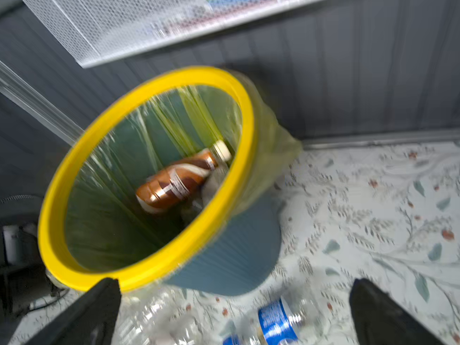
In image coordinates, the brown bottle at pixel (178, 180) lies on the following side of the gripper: left.
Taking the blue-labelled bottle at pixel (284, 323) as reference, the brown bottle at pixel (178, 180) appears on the left side in the photo.
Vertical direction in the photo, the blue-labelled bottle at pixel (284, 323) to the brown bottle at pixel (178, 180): up.
